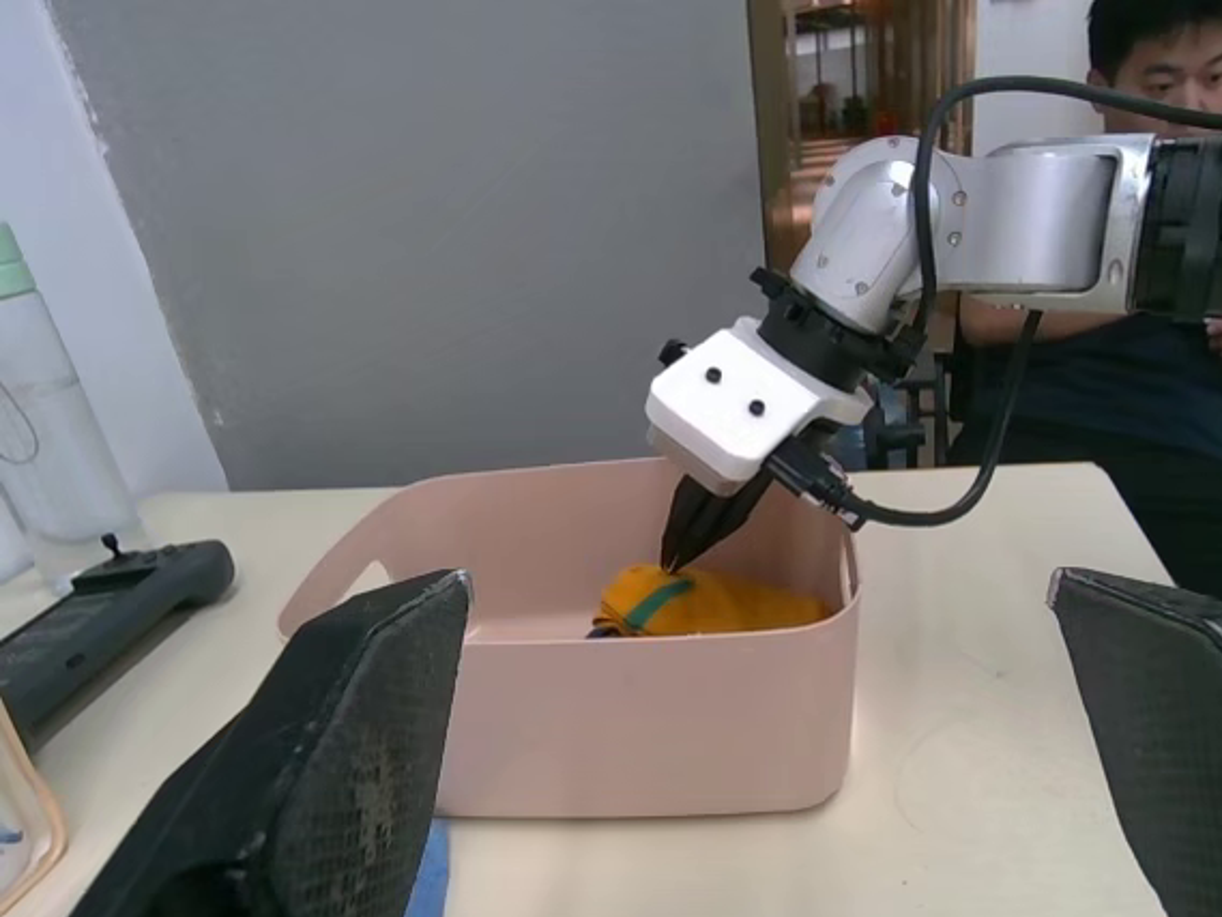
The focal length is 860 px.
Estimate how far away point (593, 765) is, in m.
0.327
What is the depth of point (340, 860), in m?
0.064
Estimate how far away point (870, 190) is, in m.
0.308
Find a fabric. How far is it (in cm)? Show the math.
Location: (651, 602)
Endpoints: (602, 600), (817, 600)
Apparent size = 817 - 602 = 215 px
Actual size ~ 10.4 cm
Depth = focal length * actual size / apparent size = 860 * 10.4 / 215 = 41.6 cm
